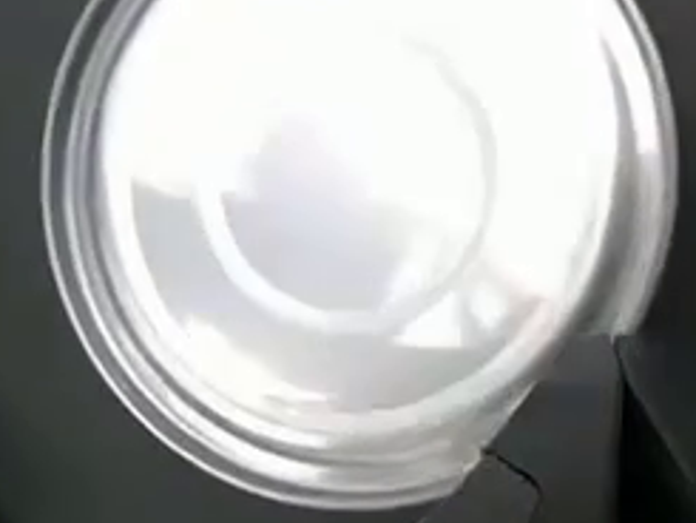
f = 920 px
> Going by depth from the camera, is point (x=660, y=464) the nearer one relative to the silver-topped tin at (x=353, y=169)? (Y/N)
Y
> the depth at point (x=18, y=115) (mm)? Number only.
184
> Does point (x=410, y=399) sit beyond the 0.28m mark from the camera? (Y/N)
N
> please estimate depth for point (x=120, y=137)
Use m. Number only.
0.140
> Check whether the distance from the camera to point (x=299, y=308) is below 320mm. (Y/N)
Y
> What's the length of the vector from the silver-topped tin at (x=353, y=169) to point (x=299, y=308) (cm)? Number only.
2.2
